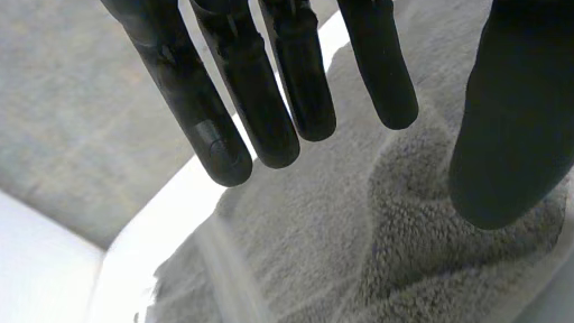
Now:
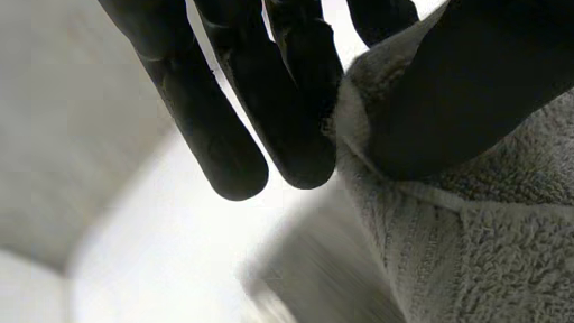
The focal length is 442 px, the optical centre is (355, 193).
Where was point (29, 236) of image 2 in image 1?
[79, 213]
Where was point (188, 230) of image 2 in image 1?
[181, 224]
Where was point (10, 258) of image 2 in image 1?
[62, 229]
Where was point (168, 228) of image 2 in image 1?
[170, 220]
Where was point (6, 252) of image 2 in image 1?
[60, 224]
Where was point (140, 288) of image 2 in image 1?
[139, 266]
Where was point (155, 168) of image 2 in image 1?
[180, 171]
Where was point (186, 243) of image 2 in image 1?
[175, 235]
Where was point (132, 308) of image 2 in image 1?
[129, 281]
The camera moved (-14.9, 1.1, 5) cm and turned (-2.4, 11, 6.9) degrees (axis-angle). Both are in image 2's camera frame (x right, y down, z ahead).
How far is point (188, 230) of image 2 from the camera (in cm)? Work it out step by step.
Match in image 1: (181, 224)
Lens distortion: small
With the camera's turn undone = (181, 224) rotated by (2.4, -11, -6.9) degrees = (79, 236)
Parallax in x = 79 - 188 = -109 px
Pixels from centre = 79 - 355 = -276 px
Depth = (focal length * move right - pixels from centre * move ahead) / parallax = (442 * (-14.9) - (-276) * 5) / (-109) = (-6585.8 - (-1380)) / (-109) = -5205.8 / (-109) = 47.8 cm
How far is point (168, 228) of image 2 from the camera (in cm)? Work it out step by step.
Match in image 1: (170, 220)
Lens distortion: small
With the camera's turn undone = (170, 220) rotated by (2.4, -11, -6.9) degrees = (65, 233)
Parallax in x = 65 - 168 = -103 px
Pixels from centre = 65 - 355 = -290 px
Depth = (focal length * move right - pixels from centre * move ahead) / parallax = (442 * (-14.9) - (-290) * 5) / (-103) = (-6585.8 - (-1450)) / (-103) = -5135.8 / (-103) = 49.9 cm
